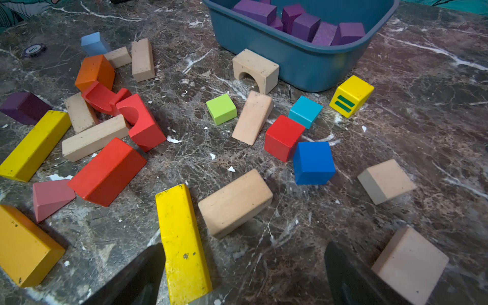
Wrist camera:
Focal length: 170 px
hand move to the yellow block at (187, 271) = Left by 4.4 centimetres; down by 4.9 centimetres; forward by 2.1 centimetres
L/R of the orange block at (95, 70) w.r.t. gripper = Left
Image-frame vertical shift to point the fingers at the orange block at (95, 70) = Up
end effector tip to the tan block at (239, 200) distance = 5.2 centimetres
